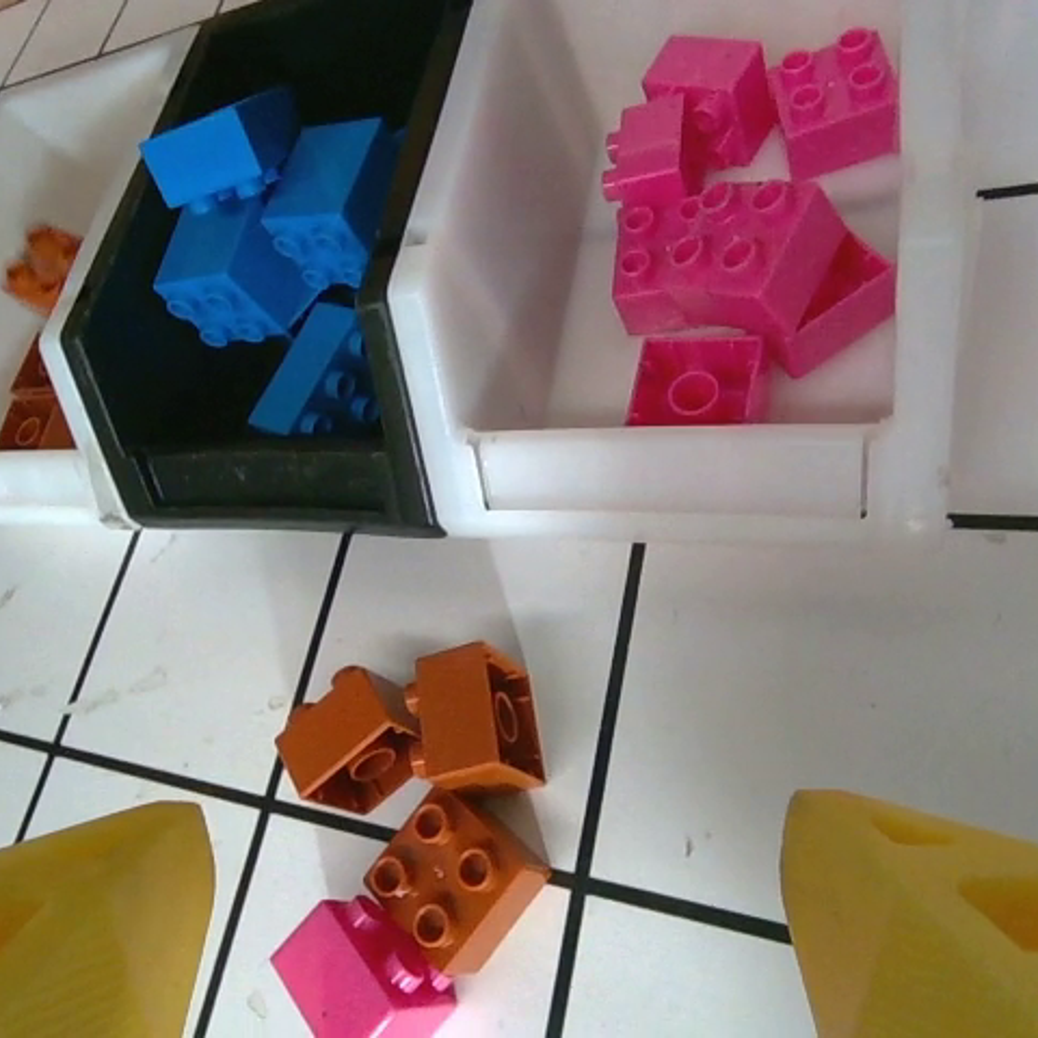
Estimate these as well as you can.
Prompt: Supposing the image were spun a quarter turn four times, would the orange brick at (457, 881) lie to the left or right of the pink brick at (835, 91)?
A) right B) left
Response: B

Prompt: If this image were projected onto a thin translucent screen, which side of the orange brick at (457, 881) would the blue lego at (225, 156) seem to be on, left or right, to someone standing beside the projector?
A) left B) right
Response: A

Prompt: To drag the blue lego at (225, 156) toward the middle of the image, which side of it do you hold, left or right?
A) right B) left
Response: A

